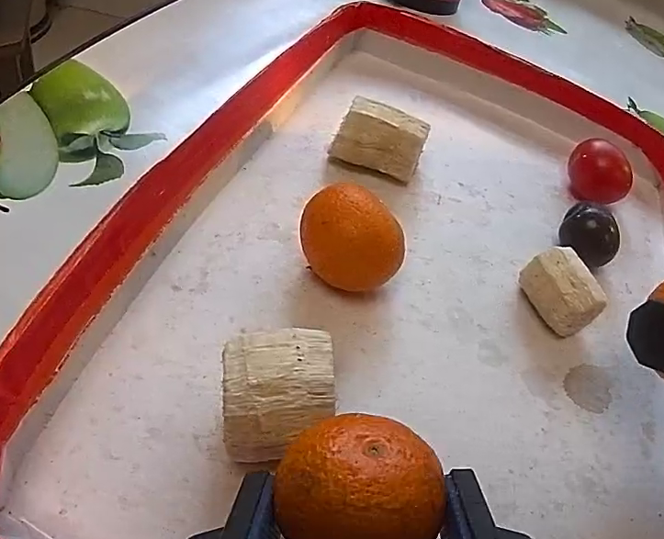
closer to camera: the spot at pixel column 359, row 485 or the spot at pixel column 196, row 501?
Going with the spot at pixel column 359, row 485.
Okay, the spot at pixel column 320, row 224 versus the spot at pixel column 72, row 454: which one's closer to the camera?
Should be the spot at pixel column 72, row 454.
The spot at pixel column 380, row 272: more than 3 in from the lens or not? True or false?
True.
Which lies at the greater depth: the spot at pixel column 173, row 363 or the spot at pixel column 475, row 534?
The spot at pixel column 173, row 363 is farther.
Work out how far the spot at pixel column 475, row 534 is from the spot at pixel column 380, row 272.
My estimate is 3.9 in.
